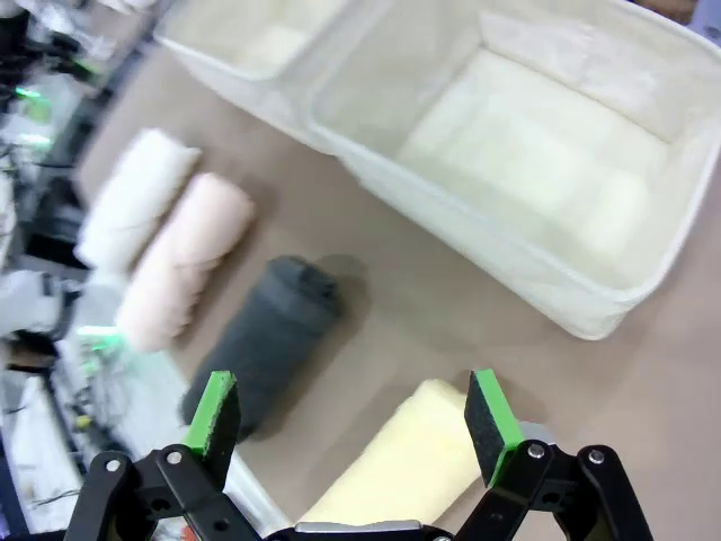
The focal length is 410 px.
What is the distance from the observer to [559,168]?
0.329 m

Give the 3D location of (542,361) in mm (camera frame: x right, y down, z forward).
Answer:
(145, 66, 303)

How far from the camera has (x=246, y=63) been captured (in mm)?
532

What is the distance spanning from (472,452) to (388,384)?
0.120 metres

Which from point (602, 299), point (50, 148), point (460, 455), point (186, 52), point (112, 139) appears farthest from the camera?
point (50, 148)

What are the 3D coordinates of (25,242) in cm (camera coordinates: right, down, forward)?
(-150.7, -16.1, 139.4)

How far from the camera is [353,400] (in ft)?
1.199

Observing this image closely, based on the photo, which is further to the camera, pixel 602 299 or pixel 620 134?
pixel 620 134

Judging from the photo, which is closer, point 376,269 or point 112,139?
point 376,269

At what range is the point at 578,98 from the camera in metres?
0.331

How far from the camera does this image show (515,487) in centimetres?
8.3

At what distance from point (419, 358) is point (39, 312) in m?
0.679

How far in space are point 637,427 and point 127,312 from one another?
516mm

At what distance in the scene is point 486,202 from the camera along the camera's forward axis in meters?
0.348

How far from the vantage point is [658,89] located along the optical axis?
255 millimetres

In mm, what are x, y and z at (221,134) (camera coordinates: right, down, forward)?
(-198, -203, 533)

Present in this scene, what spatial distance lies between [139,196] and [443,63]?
40.6cm

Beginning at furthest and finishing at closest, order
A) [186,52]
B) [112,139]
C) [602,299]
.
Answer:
[112,139]
[186,52]
[602,299]

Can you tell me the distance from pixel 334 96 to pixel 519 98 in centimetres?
18.4

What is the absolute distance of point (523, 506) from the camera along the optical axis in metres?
0.077

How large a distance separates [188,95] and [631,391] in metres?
0.723

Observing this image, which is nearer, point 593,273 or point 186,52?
point 593,273

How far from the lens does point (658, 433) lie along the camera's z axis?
0.245 metres
